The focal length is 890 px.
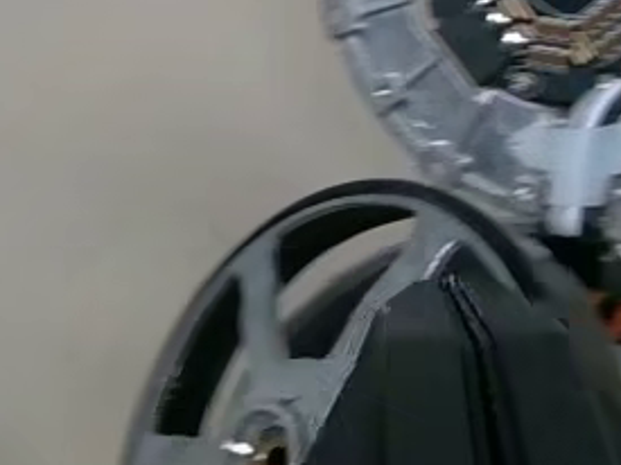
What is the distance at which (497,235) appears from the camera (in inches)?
4.25

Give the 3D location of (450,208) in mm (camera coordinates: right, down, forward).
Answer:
(18, -3, 114)

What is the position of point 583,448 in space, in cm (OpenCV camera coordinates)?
(2.0, 1.6, 6.6)

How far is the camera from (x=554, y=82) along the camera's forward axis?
0.153 meters

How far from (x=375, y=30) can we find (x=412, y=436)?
0.108 meters

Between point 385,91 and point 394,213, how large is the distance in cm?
4.7

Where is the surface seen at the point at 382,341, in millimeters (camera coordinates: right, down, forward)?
(6, 10, 79)

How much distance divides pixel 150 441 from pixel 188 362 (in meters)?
0.013

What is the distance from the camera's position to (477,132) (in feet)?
0.521

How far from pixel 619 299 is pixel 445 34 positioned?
5.5 cm

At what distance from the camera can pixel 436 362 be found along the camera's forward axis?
2.98 inches

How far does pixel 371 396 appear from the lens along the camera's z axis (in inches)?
2.91

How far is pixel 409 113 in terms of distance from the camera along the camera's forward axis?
16.4cm

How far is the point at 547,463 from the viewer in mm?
64

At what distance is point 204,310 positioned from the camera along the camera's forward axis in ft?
0.433

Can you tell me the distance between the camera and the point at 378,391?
7.4cm
